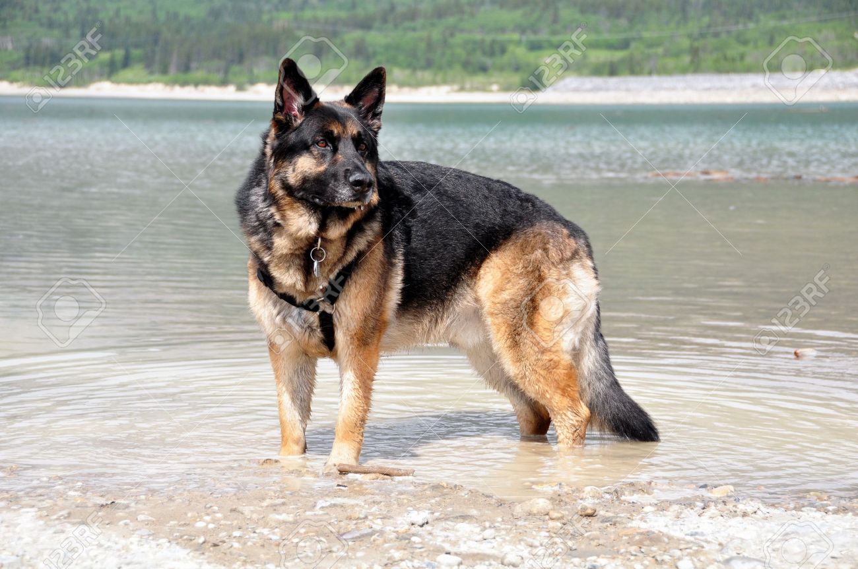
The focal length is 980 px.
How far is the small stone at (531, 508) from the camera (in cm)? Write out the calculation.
Edge pixels: (515, 507), (552, 508)
Physical size ≈ 19.7 cm
Size in the image = sqrt((552 - 515)^2 + (508 - 507)^2) = 37 px
Depth = focal length * physical size / size in the image = 980 * 19.7 / 37 = 521.8 cm
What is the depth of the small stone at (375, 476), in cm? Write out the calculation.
Edge pixels: (361, 478), (390, 476)
Physical size ≈ 17.2 cm
Size in the image = sqrt((390 - 361)^2 + (478 - 476)^2) = 29 px
Depth = focal length * physical size / size in the image = 980 * 17.2 / 29 = 581.2 cm
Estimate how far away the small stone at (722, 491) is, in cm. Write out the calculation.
Edge pixels: (710, 493), (734, 488)
Physical size ≈ 14.5 cm
Size in the image = sqrt((734 - 710)^2 + (493 - 488)^2) = 25 px
Depth = focal length * physical size / size in the image = 980 * 14.5 / 25 = 568.4 cm
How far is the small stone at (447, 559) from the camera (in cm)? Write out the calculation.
Edge pixels: (435, 558), (461, 562)
Physical size ≈ 11.8 cm
Size in the image = sqrt((461 - 435)^2 + (562 - 558)^2) = 26 px
Depth = focal length * physical size / size in the image = 980 * 11.8 / 26 = 444.8 cm
